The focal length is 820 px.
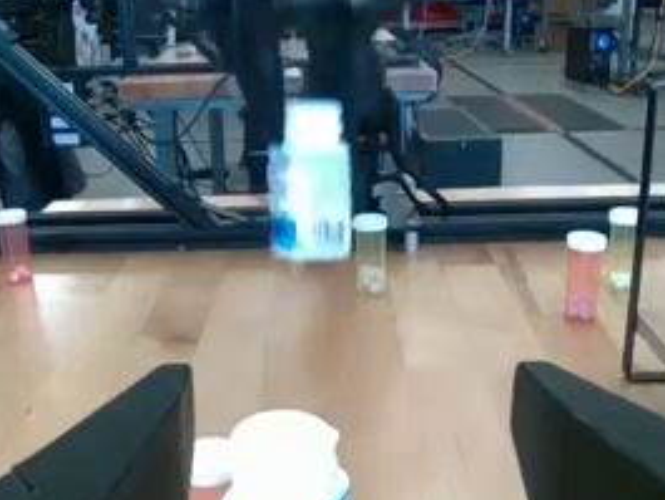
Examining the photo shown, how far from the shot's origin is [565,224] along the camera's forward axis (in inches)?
30.54

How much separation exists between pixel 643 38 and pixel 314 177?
15.639 ft

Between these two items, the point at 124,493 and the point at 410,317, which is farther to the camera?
the point at 410,317

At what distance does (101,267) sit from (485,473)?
43.7 cm

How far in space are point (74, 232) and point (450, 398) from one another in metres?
0.45

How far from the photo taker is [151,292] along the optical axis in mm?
662

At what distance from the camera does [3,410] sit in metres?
0.48

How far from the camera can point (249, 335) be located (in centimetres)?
57.8

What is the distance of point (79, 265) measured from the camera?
28.59 inches

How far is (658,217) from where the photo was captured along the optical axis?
2.535ft

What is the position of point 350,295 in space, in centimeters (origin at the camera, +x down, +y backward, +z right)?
(3.6, -65.0, 1.3)

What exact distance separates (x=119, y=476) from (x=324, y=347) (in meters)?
0.49

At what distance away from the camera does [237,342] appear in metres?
0.56

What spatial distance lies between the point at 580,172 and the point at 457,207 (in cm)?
272.5

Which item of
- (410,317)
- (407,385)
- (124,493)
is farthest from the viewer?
(410,317)

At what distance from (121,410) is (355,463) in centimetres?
35.4

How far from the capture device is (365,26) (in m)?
0.45

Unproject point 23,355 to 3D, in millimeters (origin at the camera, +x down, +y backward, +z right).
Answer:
(73, -549, -215)

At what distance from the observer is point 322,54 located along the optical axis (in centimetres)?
45.0

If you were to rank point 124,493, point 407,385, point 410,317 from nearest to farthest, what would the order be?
1. point 124,493
2. point 407,385
3. point 410,317

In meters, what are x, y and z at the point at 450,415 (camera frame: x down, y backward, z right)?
(0.095, -0.467, 0.067)
